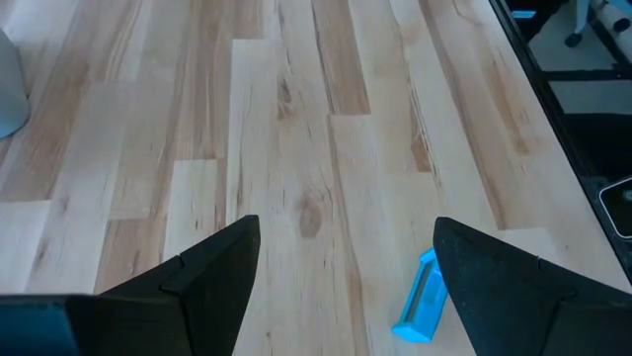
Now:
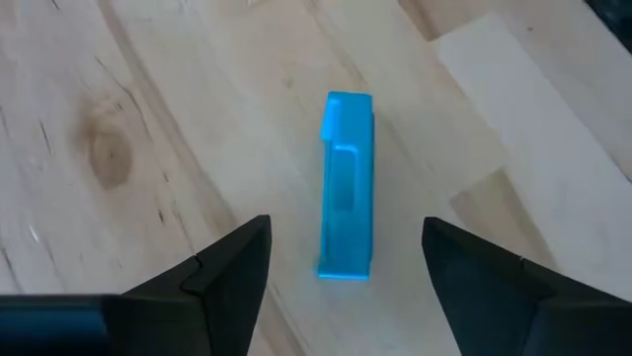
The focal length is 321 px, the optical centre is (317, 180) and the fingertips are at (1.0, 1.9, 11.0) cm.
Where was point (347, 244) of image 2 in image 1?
[424, 320]
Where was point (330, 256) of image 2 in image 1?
[413, 323]
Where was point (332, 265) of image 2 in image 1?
[414, 326]
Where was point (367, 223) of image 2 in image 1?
[437, 314]
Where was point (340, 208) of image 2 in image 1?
[426, 301]
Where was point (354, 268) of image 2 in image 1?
[423, 332]
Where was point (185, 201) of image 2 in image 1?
[338, 259]
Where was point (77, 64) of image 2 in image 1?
[309, 168]
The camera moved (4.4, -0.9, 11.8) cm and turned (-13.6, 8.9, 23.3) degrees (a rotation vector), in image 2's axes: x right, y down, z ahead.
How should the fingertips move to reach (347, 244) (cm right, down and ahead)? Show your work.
In image 1: (424, 320)
Lens distortion: small
With the camera's turn undone = (424, 320) rotated by (13.6, -8.9, -23.3) degrees = (395, 196)
Parallax in x = 395 - 347 = 48 px
Pixels from centre = 395 - 317 = 78 px
Depth = (focal length · move right - pixels from centre · move ahead) / parallax = (321 · 4.4 - 78 · 11.8) / 48 = (1412.4 - 920.4) / 48 = 492 / 48 = 10.2 cm
Right of the camera = (x - centre x) · depth / focal length = (347 - 317) · 10.2 / 321 = 1.0 cm
Down from the camera = (y - centre y) · depth / focal length = (244 - 180) · 10.2 / 321 = 2.0 cm
From the fingertips = (right, down, depth) - fingertips = (1.0, 2.0, 10.2) - (1.0, 1.9, 11.0) = (0.0, 0.1, -0.8) cm
Between the fingers? yes
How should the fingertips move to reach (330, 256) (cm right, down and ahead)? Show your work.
In image 1: (413, 323)
Lens distortion: small
With the camera's turn undone = (413, 323) rotated by (13.6, -8.9, -23.3) degrees = (387, 203)
Parallax in x = 387 - 330 = 57 px
Pixels from centre = 387 - 317 = 70 px
Depth = (focal length · move right - pixels from centre · move ahead) / parallax = (321 · 4.4 - 70 · 11.8) / 57 = (1412.4 - 826) / 57 = 586.4 / 57 = 10.3 cm
Right of the camera = (x - centre x) · depth / focal length = (330 - 317) · 10.3 / 321 = 0.4 cm
Down from the camera = (y - centre y) · depth / focal length = (256 - 180) · 10.3 / 321 = 2.4 cm
From the fingertips = (right, down, depth) - fingertips = (0.4, 2.4, 10.3) - (1.0, 1.9, 11.0) = (-0.6, 0.5, -0.7) cm
Between the fingers? yes
